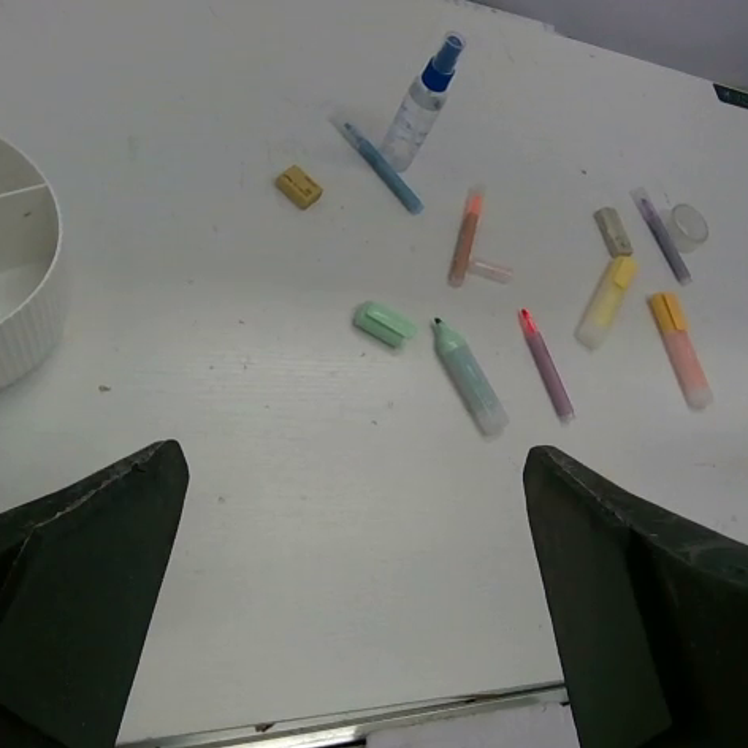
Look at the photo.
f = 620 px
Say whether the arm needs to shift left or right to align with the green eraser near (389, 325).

right

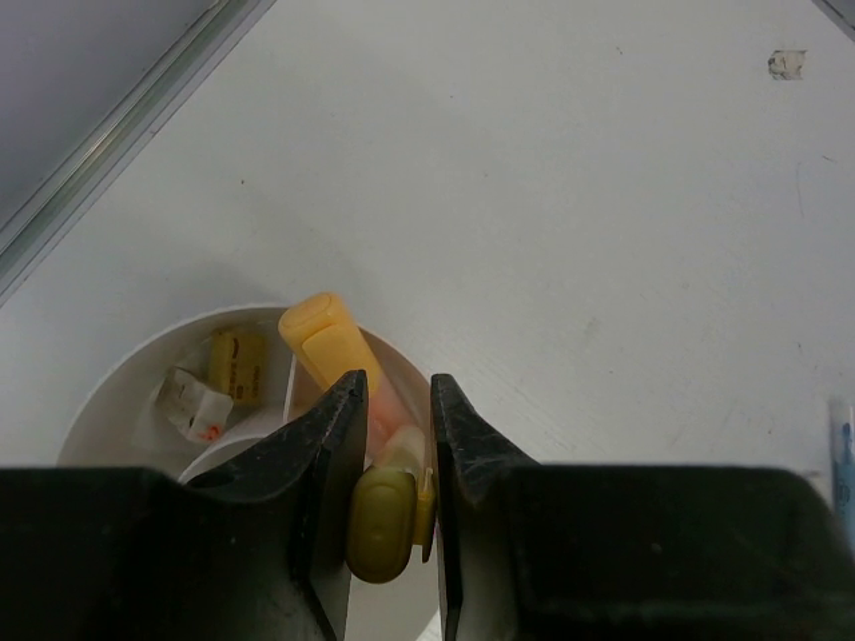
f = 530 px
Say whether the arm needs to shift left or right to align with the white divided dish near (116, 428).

left

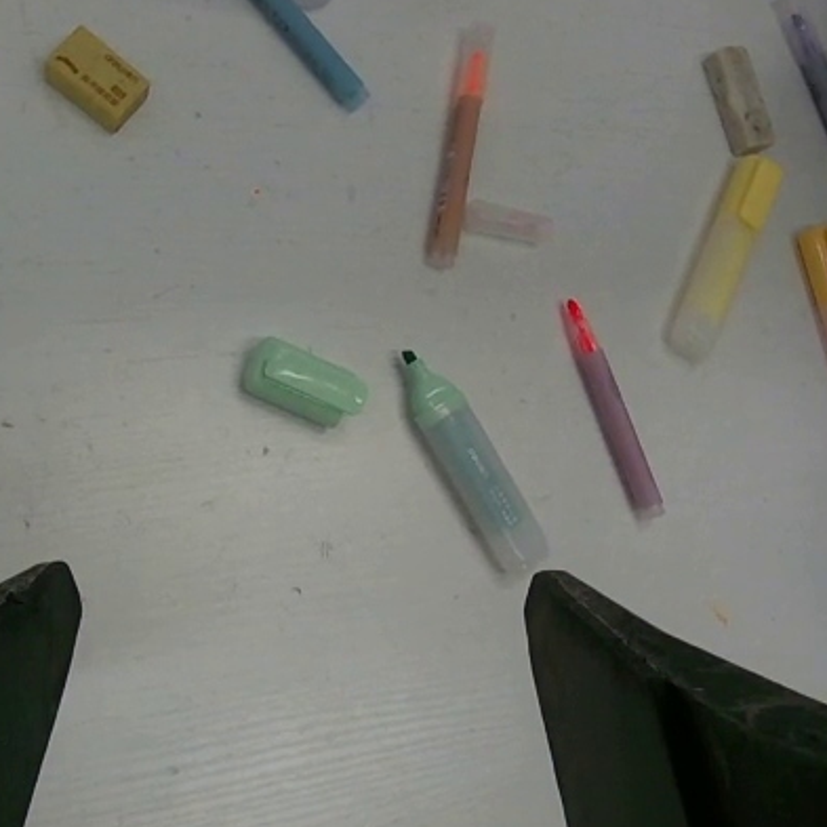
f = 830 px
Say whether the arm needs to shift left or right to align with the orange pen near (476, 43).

right

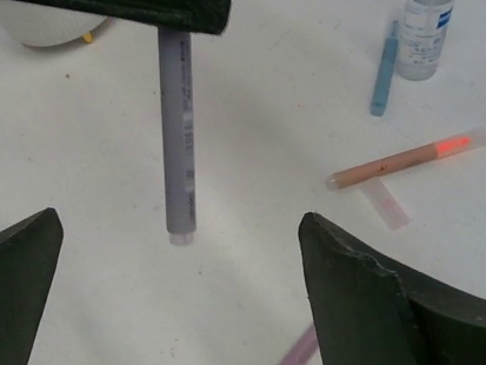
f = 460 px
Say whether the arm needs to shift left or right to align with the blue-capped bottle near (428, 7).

right

